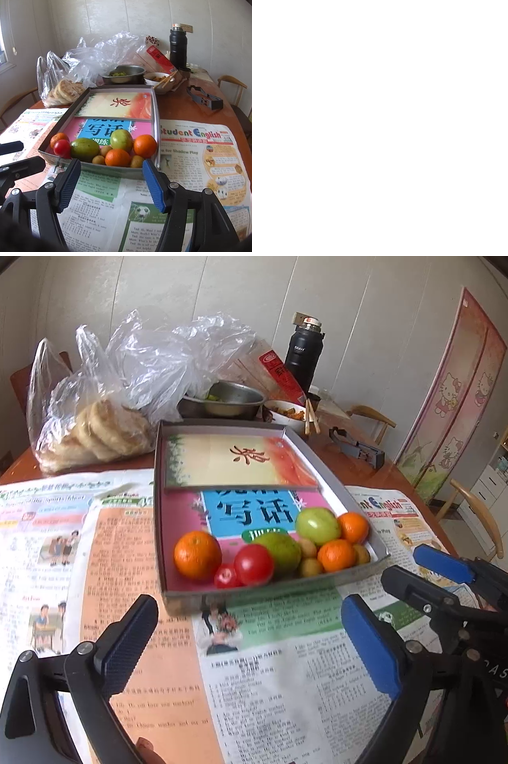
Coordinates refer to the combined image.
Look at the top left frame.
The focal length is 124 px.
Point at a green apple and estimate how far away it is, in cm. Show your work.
Position in the image: (121, 139)
Edges: (110, 137), (133, 143)
Span in pixels = sqrt((133 - 110)^2 + (143 - 137)^2) = 24 px
Physical span ≈ 4.1 cm
Distance from the camera = focal length * physical span / span in pixels = 124 * 4.1 / 24 = 21.2 cm
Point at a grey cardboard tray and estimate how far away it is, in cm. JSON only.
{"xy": [63, 120], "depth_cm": 29.8}
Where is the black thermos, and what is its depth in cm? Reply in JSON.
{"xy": [177, 46], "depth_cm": 46.7}
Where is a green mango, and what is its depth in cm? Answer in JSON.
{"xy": [85, 149], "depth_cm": 19.7}
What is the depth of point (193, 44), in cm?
72.8
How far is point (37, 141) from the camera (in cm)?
29.1
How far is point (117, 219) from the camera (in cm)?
14.2
